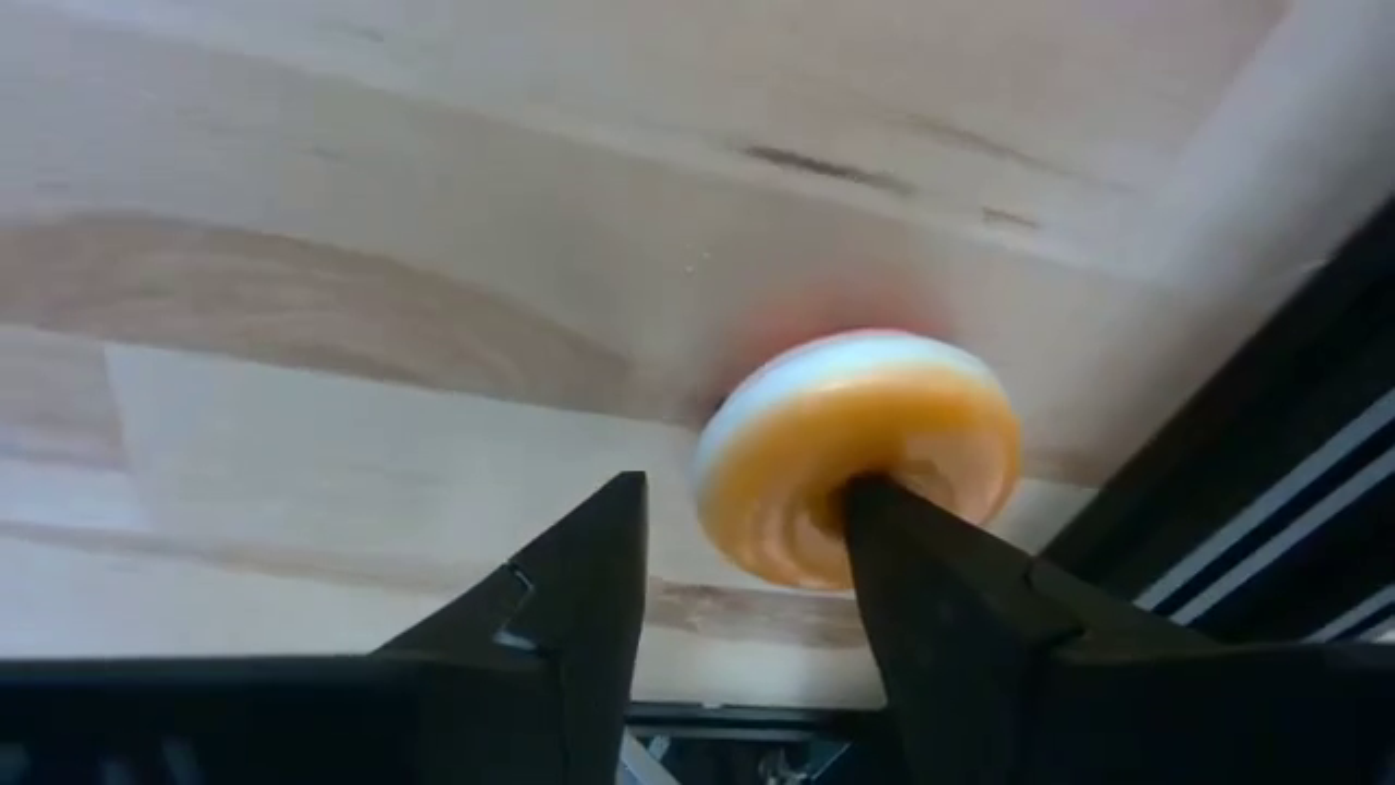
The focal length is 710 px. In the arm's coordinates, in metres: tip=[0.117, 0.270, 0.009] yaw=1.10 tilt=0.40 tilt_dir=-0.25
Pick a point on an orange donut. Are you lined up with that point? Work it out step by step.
Orange donut: pixel (875, 445)
Spot straight below the gripper: (762, 508)
Gap right in the picture ≈ 0.015 m
Gap up in the picture ≈ 0.012 m
Picture right, in the arm's axes = (cos(yaw), sin(yaw)) = (cos(1.10), sin(1.10)) = (0.454, 0.891)
Picture up, in the arm's axes = (-sin(yaw), cos(yaw)) = (-0.891, 0.454)
Move = gap right * picture right + gap up * picture up = 0.015 * (0.454, 0.891) + 0.012 * (-0.891, 0.454) = (-0.004, 0.019) m
New position = tip + move = (0.117, 0.270) + (-0.004, 0.019) = (0.113, 0.289) m
Length of the move = sqrt((-0.004)^2 + 0.019^2) = 0.019 m
Lined up (within 0.02 m)? 0.019 < 0.02, so yes
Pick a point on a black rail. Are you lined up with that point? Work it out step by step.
Black rail: pixel (1287, 437)
Spot straight below the gripper: (762, 508)
Gap right in the picture ≈ 0.098 m
Gap up in the picture ≈ -0.005 m, after correcting for the viewing angle (in raw pixels, the point is above the landing spot)
Picture right, in the arm's axes = (cos(yaw), sin(yaw)) = (cos(1.10), sin(1.10)) = (0.454, 0.891)
Picture up, in the arm's axes = (-sin(yaw), cos(yaw)) = (-0.891, 0.454)
Move = gap right * picture right + gap up * picture up = 0.098 * (0.454, 0.891) + (-0.005) * (-0.891, 0.454) = (0.049, 0.085) m
New position = tip + move = (0.117, 0.270) + (0.049, 0.085) = (0.166, 0.355) m
Length of the move = sqrt(0.049^2 + 0.085^2) = 0.098 m
Lined up (within 0.02 m)? 0.098 >= 0.02, so no
